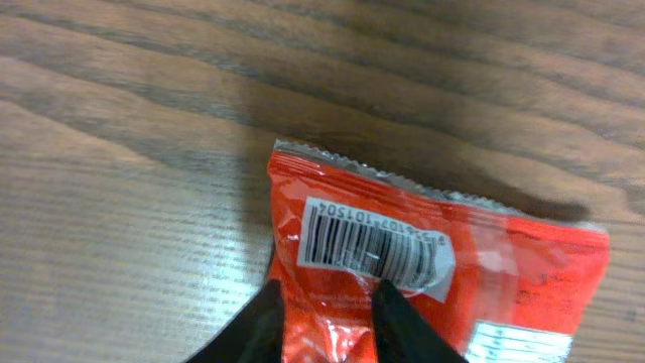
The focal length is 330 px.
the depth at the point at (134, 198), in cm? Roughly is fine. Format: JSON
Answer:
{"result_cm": 11}
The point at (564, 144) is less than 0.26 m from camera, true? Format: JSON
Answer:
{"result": true}
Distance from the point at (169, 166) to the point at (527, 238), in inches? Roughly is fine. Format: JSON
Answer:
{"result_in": 5}
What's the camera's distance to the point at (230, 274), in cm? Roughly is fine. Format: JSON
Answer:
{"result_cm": 12}
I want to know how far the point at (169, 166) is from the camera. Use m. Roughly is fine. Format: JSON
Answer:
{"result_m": 0.11}
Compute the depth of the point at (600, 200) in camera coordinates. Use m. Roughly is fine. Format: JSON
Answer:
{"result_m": 0.12}
